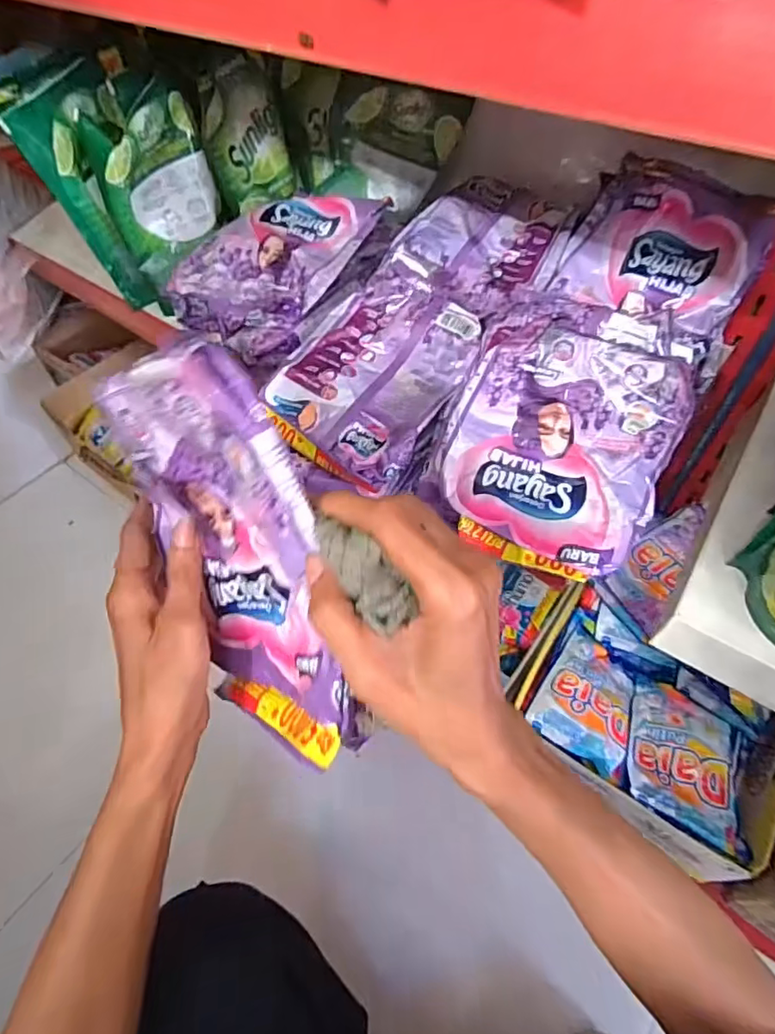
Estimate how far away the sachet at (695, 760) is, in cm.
53.6
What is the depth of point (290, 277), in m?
0.487
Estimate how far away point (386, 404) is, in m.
0.437
